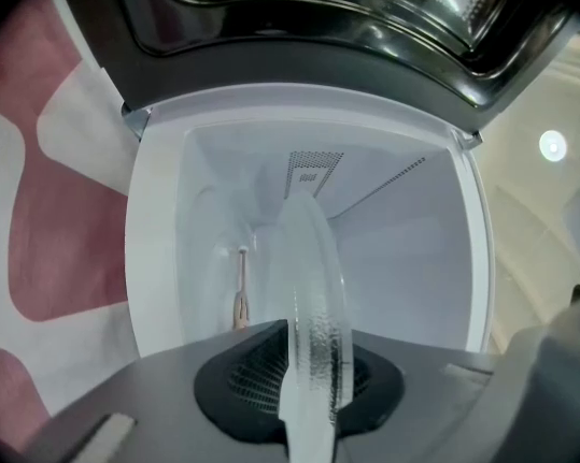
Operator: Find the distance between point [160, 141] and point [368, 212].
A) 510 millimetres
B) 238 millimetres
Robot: B
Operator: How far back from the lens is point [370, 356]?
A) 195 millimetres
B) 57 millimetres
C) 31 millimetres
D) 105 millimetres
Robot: B
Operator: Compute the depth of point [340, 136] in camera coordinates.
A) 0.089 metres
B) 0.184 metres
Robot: A
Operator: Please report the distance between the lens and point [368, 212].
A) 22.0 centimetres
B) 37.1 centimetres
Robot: A
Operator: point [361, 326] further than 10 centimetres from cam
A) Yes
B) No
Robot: A
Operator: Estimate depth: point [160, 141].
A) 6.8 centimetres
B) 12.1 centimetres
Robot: A
